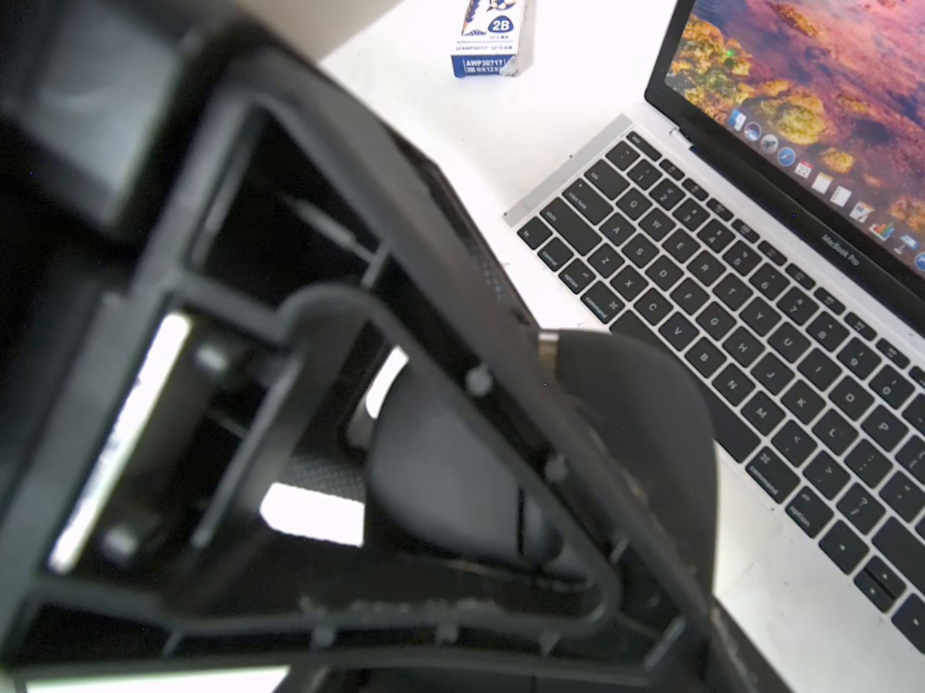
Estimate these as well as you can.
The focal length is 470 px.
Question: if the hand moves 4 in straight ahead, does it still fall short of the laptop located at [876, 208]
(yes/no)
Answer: yes

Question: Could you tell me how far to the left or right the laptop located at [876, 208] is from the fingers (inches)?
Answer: 7.0 in right

